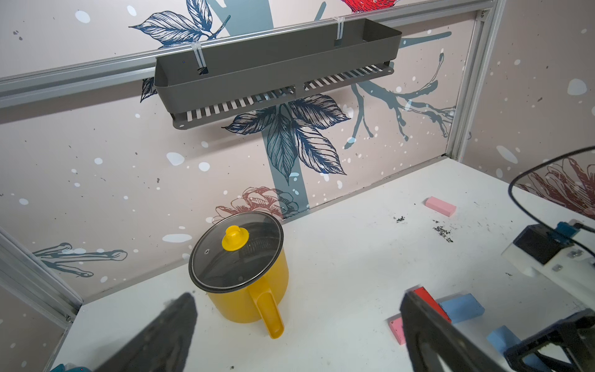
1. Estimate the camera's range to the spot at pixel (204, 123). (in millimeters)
Around 322 mm
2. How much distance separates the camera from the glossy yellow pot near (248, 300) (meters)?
Around 0.342 m
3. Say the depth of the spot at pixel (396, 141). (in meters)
Around 0.675 m
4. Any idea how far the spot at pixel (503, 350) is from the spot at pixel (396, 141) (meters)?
Around 0.534 m
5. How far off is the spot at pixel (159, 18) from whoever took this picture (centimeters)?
Around 35.9 cm
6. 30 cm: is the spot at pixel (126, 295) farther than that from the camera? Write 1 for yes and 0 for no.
1
